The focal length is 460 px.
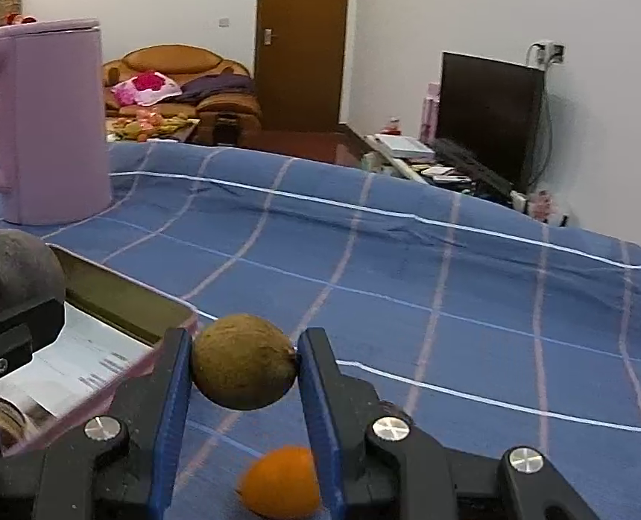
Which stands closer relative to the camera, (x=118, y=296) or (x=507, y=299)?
(x=118, y=296)

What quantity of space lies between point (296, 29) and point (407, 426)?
14.523 ft

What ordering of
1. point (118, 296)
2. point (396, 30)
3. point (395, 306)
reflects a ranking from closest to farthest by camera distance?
point (118, 296) → point (395, 306) → point (396, 30)

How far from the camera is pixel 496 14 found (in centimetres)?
175.1

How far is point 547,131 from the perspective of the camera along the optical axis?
4.883 feet

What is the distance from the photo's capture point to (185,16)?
3.64 metres

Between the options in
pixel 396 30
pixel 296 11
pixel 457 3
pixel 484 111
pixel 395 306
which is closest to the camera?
pixel 395 306

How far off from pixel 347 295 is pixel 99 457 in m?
0.30

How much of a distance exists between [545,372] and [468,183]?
5.181ft

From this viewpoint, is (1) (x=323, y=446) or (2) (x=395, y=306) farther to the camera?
(2) (x=395, y=306)

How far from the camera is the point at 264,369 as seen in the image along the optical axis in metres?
0.11

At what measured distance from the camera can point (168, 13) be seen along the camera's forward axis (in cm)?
359.0

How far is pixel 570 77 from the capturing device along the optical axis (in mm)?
1354

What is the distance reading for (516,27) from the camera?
1.62 meters

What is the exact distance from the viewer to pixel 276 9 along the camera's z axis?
3800mm

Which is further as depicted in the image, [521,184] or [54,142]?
[521,184]

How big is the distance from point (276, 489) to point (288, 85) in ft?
14.28

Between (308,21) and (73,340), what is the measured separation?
4.31 m

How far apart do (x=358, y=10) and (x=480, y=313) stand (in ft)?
13.97

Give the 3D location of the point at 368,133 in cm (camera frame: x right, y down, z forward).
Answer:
(42.1, -104.4, 373.2)

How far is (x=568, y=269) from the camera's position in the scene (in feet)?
1.18

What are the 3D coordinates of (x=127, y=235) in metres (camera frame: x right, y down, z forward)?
(-0.184, -0.022, 0.411)

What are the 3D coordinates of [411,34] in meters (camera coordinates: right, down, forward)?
(0.652, -1.467, 2.749)
